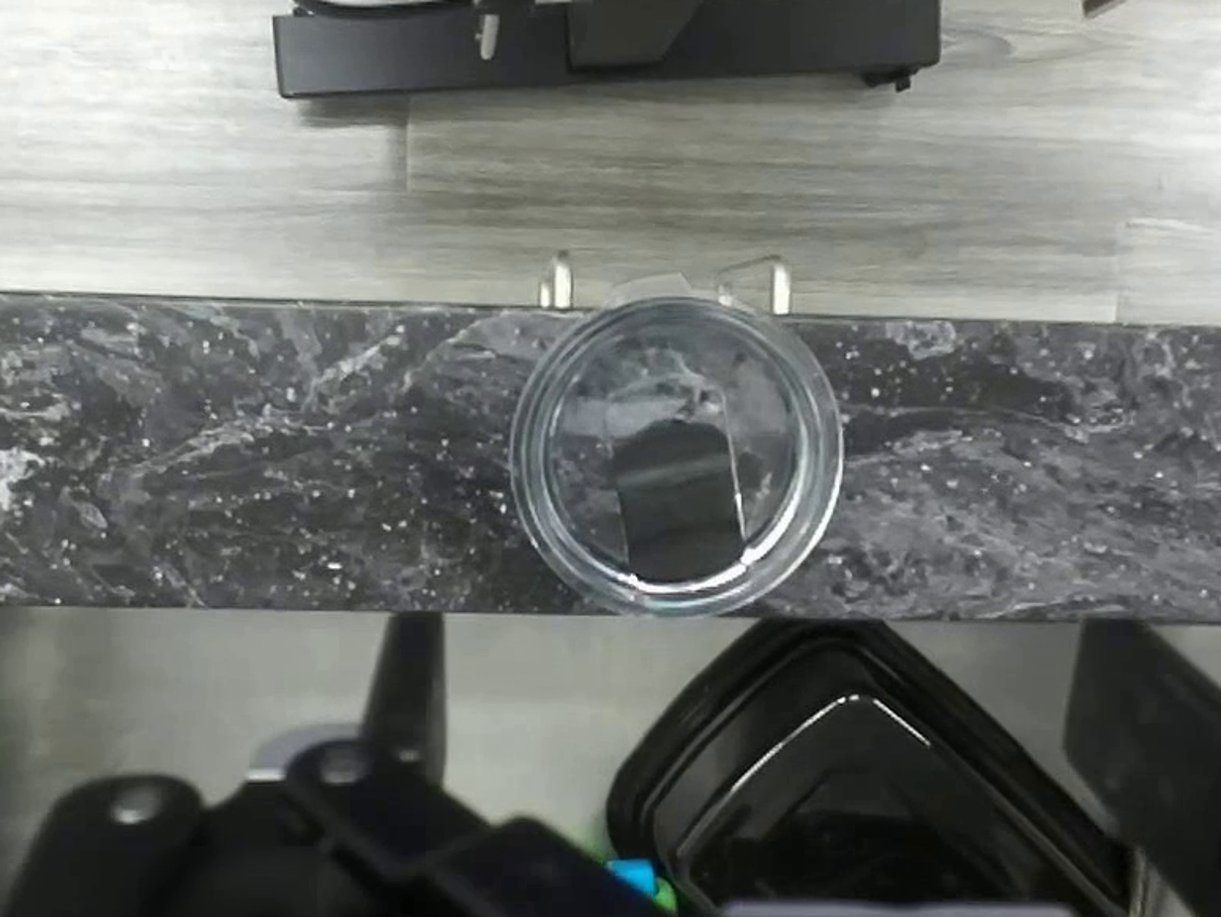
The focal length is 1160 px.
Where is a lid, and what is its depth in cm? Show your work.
Pixel: (674, 433)
Endpoints: (512, 463), (841, 448)
Apparent size = sqrt((841 - 512)**2 + (463 - 448)**2) = 329 px
Actual size ~ 8.7 cm
Distance = focal length * actual size / apparent size = 1160 * 8.7 / 329 = 30.7 cm
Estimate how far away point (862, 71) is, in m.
1.10
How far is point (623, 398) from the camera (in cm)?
31.9
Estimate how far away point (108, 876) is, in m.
0.10
